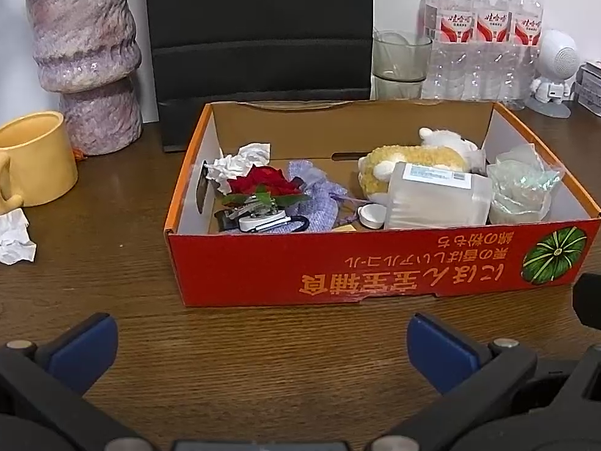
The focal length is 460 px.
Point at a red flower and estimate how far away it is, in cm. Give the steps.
Position in the image: (270, 179)
Edges: (236, 178), (297, 184)
Size in pixels = sqrt((297 - 236)^2 + (184 - 178)^2) = 61 px
True size ≈ 5.0 cm
Depth = focal length * true size / size in pixels = 460 * 5.0 / 61 = 37.7 cm
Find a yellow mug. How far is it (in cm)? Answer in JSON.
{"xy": [33, 162], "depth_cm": 44.1}
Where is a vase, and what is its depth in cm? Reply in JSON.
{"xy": [87, 52], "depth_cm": 47.0}
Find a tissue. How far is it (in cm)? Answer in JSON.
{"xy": [2, 239], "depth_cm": 39.4}
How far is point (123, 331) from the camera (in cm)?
31.9
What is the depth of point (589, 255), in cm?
34.8
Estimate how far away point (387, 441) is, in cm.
6.1
